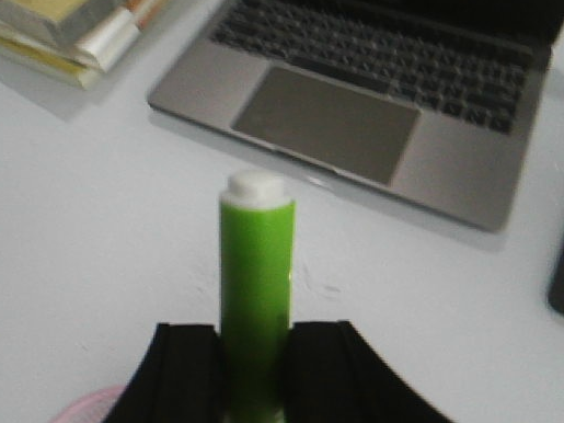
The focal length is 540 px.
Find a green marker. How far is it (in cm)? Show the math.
Location: (256, 212)
Opposite edges: (220, 332), (287, 332)
Apparent size = 287 - 220 = 67 px
Actual size: about 1.3 cm
Depth = focal length * actual size / apparent size = 540 * 1.3 / 67 = 10.5 cm
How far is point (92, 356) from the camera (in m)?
0.35
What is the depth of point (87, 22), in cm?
46.5
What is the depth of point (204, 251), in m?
0.40
